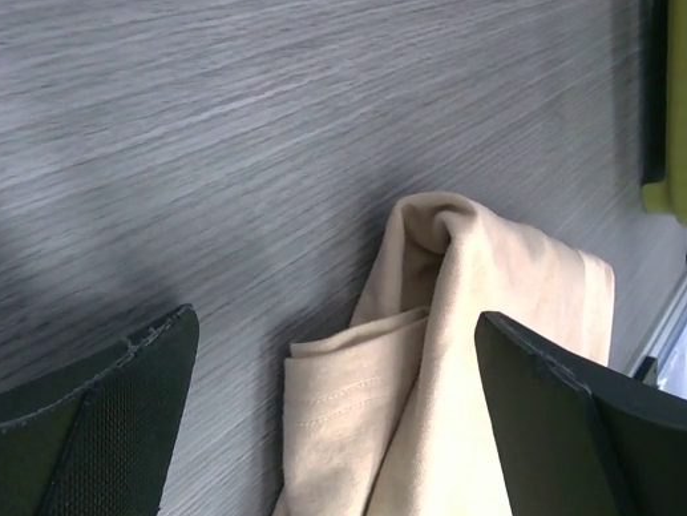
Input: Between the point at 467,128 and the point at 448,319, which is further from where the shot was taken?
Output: the point at 467,128
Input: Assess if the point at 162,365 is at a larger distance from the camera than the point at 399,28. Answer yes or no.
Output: no
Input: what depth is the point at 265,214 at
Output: 167 millimeters
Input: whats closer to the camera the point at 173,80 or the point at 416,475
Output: the point at 173,80
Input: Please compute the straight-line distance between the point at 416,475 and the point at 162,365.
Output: 102 millimeters
